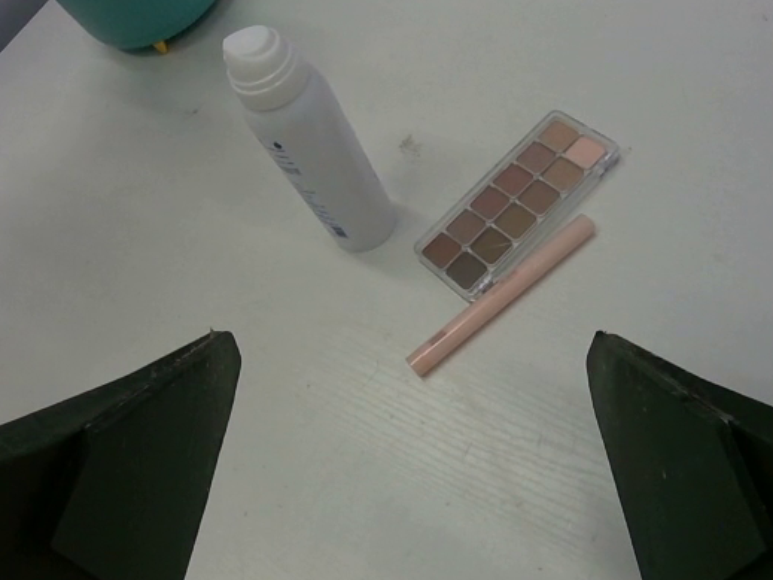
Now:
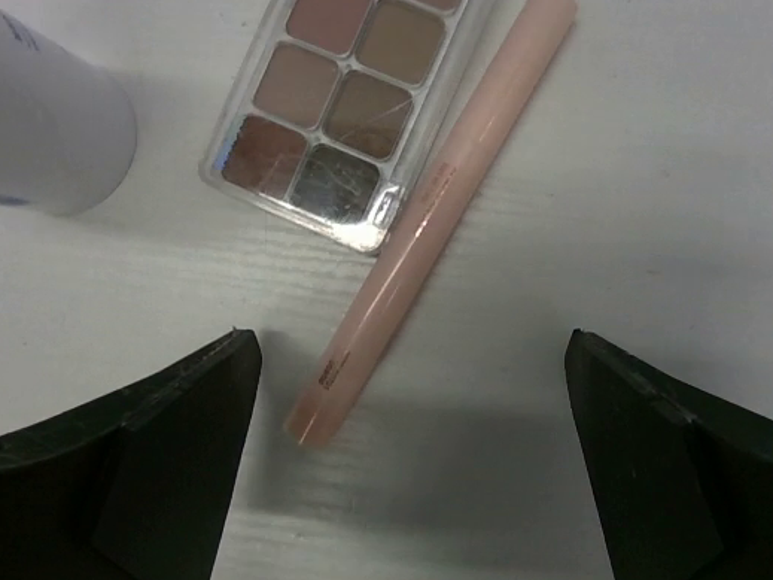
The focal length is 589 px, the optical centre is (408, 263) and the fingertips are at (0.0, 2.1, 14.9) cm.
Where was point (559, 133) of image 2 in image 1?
[573, 275]
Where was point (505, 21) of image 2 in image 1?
[563, 225]
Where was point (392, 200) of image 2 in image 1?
[488, 281]
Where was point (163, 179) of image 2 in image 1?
[396, 248]
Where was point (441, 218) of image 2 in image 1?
[506, 291]
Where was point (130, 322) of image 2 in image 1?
[359, 301]
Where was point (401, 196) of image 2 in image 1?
[493, 281]
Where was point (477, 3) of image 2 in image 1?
[553, 215]
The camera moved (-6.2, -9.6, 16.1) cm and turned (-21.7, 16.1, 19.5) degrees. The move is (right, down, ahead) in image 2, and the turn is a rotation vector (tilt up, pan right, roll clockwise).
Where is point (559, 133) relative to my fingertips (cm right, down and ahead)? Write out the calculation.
Same point in image 1: (573, 275)
Lens distortion: small
Corrected for the turn = (573, 275) rotated by (21.7, -16.1, -19.5) degrees = (366, 18)
Parallax in x = 366 - 559 = -193 px
Pixels from centre = 366 - 408 = -42 px
Depth = (focal length * move right - pixels from centre * move ahead) / parallax = (589 * (-6.2) - (-42) * 16.1) / (-193) = (-3651.8 - (-676.2)) / (-193) = -2975.6 / (-193) = 15.4 cm
Right of the camera = (x - centre x) * depth / focal length = (559 - 408) * 15.4 / 589 = 3.9 cm
Down from the camera = (y - centre y) * depth / focal length = (133 - 263) * 15.4 / 589 = -3.4 cm
From the fingertips = (right, down, depth) - fingertips = (3.9, -3.4, 15.4) - (0.0, 2.1, 14.9) = (3.9, -5.5, 0.5) cm
Between the fingers? no
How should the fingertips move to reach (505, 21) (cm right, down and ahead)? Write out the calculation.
Same point in image 1: (563, 225)
Lens distortion: small
Corrected for the turn = (563, 225) rotated by (21.7, -16.1, -19.5) degrees = (339, -36)
Parallax in x = 339 - 505 = -166 px
Pixels from centre = 339 - 408 = -69 px
Depth = (focal length * move right - pixels from centre * move ahead) / parallax = (589 * (-6.2) - (-69) * 16.1) / (-166) = (-3651.8 - (-1110.9)) / (-166) = -2540.9 / (-166) = 15.3 cm
Right of the camera = (x - centre x) * depth / focal length = (505 - 408) * 15.3 / 589 = 2.5 cm
Down from the camera = (y - centre y) * depth / focal length = (21 - 263) * 15.3 / 589 = -6.3 cm
From the fingertips = (right, down, depth) - fingertips = (2.5, -6.3, 15.3) - (0.0, 2.1, 14.9) = (2.5, -8.4, 0.4) cm
Between the fingers? no
